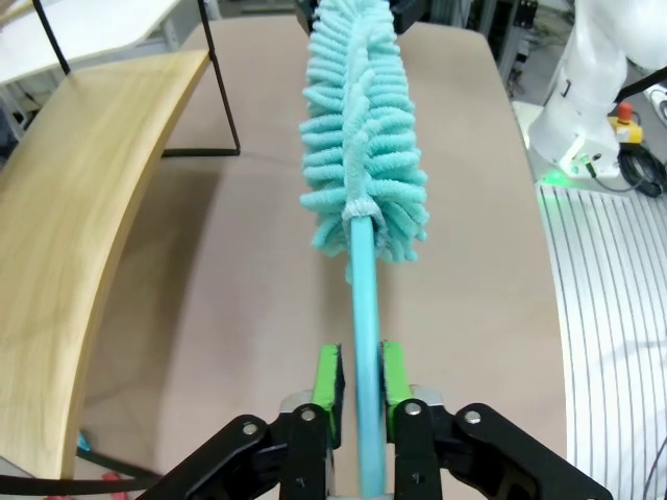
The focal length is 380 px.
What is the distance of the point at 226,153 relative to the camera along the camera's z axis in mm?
473

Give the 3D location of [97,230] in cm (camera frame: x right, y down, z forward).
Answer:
(-16.9, -1.9, 23.0)

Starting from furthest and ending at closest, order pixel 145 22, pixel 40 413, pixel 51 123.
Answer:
pixel 145 22 → pixel 51 123 → pixel 40 413

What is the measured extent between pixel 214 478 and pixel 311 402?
4.0cm

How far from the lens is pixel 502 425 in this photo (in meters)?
0.091

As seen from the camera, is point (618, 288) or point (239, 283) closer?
point (239, 283)

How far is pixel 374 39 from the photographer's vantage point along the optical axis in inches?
7.59

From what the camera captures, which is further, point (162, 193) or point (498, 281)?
point (162, 193)

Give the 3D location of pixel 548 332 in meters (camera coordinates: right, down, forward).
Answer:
(0.226, 0.081, 0.357)

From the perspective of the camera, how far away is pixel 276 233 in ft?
1.365

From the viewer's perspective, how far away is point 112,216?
23.5 cm

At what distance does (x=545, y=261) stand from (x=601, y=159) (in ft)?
1.334

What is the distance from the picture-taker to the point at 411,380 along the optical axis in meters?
0.339

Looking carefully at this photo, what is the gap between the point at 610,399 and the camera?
0.440 meters

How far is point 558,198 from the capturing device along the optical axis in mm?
619

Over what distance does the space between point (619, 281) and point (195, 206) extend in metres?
0.684

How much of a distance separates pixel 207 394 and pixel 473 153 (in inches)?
17.12

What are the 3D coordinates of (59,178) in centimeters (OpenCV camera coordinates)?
(-23.5, -6.7, 25.6)

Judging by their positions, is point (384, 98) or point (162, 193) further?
point (162, 193)

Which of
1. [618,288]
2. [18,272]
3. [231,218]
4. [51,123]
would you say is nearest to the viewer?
[18,272]

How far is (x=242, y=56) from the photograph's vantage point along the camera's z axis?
0.594 meters

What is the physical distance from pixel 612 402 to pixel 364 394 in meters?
0.538

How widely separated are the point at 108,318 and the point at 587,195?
31.93 inches
